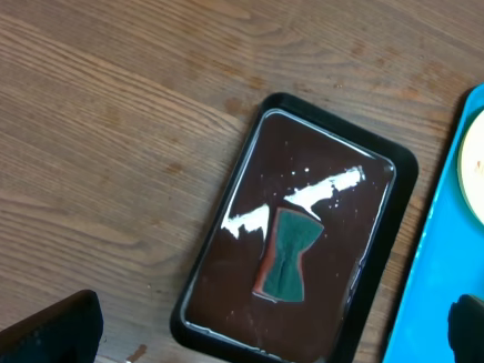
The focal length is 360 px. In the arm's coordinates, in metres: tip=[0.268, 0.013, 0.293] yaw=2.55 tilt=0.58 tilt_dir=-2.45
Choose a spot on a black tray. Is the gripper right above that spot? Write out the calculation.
Black tray: at (200, 339)
Spot straight below the gripper: (223, 241)
Offset right in the picture ≈ -0.021 m
Offset up in the picture ≈ -0.100 m
Picture right, in the arm's axes = (cos(yaw), sin(yaw)) = (cos(2.55), sin(2.55)) = (-0.830, 0.558)
Picture up, in the arm's axes = (-sin(yaw), cos(yaw)) = (-0.558, -0.830)
Move = offset right × picture right + offset up × picture up = -0.021 × (-0.830, 0.558) + (-0.100) × (-0.558, -0.830) = (0.073, 0.071) m
New position = tip + move = (0.268, 0.013) + (0.073, 0.071) = (0.341, 0.084) m
Distance to move = √(0.073² + 0.071²) = 0.102 m
Lined up (within 0.02 m)? 0.102 ≥ 0.02, so no
